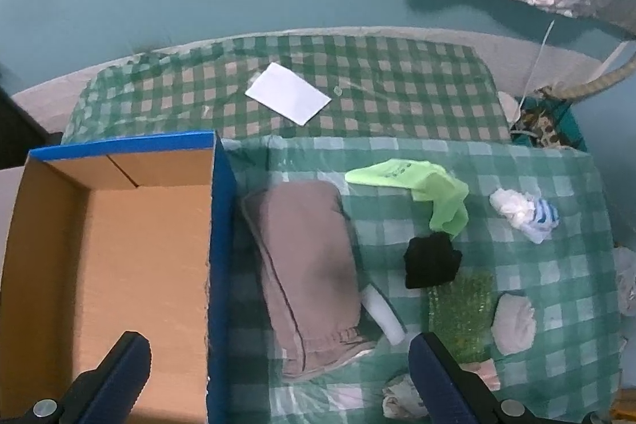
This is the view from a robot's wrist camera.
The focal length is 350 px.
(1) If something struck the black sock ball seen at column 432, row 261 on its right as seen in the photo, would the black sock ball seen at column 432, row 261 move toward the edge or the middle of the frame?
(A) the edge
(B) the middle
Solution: (B)
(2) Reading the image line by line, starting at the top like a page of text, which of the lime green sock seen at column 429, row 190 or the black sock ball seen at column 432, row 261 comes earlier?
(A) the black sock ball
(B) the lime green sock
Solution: (B)
